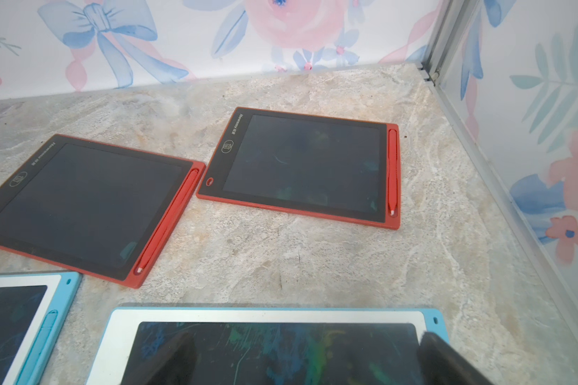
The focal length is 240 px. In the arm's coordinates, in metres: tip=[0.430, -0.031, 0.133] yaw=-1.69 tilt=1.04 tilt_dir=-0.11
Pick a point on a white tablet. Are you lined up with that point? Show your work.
White tablet: at (287, 363)
Where the gripper would land, going straight down: (315, 359)
Error right in the picture ≈ -0.023 m
Error up in the picture ≈ -0.003 m
Picture right, in the arm's axes = (cos(yaw), sin(yaw)) = (cos(-1.69), sin(-1.69)) = (-0.119, -0.993)
Picture up, in the arm's axes = (-sin(yaw), cos(yaw)) = (0.993, -0.119)
Move = error right · picture right + error up · picture up = -0.023 · (-0.119, -0.993) + (-0.003) · (0.993, -0.119) = (0.000, 0.023) m
New position = tip + move = (0.430, -0.031) + (0.000, 0.023) = (0.430, -0.008) m
Length of the move = √(0.000² + 0.023²) = 0.023 m
Lined up (within 0.02 m)? 0.023 ≥ 0.02, so no
